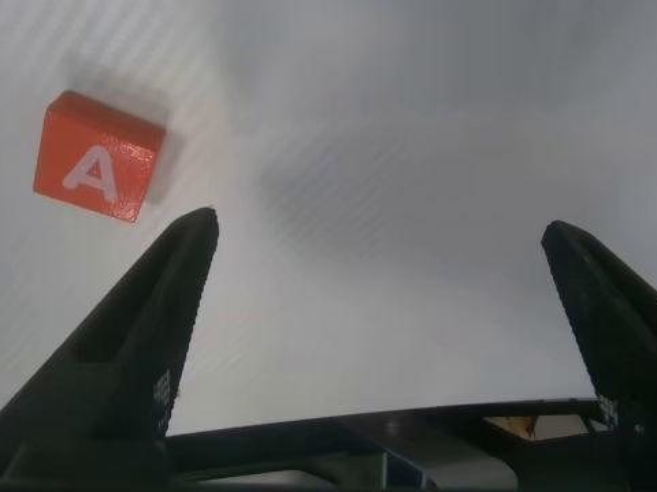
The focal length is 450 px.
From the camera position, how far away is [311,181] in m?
0.16

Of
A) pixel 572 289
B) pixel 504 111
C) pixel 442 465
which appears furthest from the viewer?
pixel 442 465

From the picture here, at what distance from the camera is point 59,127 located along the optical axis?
127mm

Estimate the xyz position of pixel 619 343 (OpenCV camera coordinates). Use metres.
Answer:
(0.056, 0.019, 0.083)

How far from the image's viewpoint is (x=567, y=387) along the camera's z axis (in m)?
0.27

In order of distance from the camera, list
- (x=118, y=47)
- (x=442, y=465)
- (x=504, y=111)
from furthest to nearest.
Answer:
1. (x=442, y=465)
2. (x=504, y=111)
3. (x=118, y=47)

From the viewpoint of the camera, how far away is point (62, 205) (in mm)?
156

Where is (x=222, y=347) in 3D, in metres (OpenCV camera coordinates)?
(-0.049, 0.047, 0.207)

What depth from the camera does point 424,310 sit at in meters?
0.21

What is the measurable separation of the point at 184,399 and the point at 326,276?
10.5cm

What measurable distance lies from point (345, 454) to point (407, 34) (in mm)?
251

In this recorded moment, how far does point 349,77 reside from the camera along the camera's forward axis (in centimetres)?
14.0

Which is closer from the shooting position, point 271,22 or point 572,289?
point 572,289

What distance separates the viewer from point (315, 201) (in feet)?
0.54

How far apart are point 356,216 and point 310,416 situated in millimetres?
134

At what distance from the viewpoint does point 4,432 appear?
0.218ft

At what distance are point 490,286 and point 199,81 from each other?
0.15 m

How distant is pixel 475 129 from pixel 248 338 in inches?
5.18

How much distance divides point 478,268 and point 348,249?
0.202ft

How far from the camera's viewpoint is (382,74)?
14.0cm

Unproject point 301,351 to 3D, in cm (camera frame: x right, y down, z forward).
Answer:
(-1.3, 5.1, 21.5)

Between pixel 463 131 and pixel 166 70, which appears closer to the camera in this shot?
pixel 166 70

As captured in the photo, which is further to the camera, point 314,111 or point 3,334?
point 3,334
